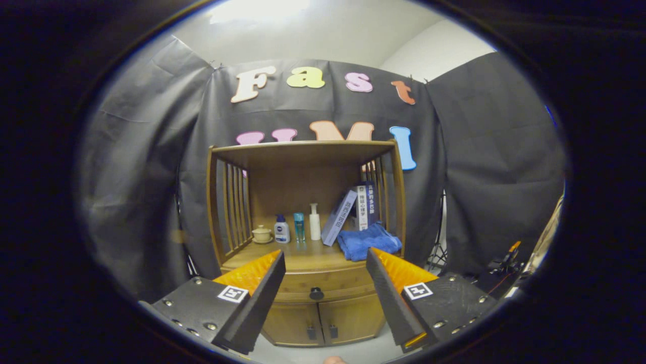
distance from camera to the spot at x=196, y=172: 624 mm
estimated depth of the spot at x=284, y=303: 355 mm
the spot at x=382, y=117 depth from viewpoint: 900 mm
